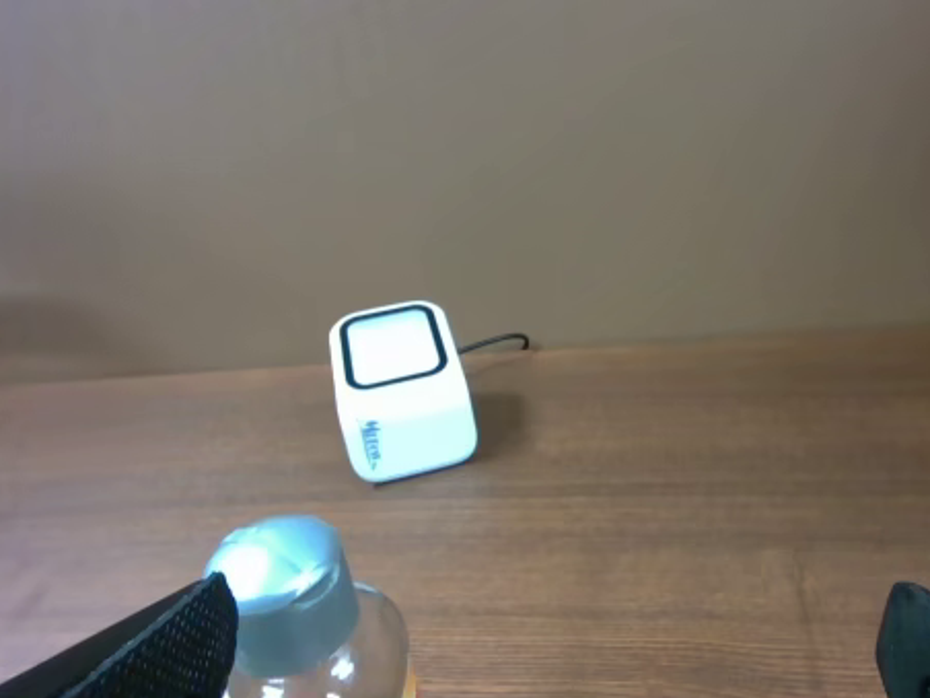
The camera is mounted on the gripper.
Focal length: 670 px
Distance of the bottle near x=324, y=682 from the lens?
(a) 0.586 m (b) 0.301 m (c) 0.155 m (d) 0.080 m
c
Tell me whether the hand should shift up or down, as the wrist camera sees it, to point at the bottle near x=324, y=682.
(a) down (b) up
a
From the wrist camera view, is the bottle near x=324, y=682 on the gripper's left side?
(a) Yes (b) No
a
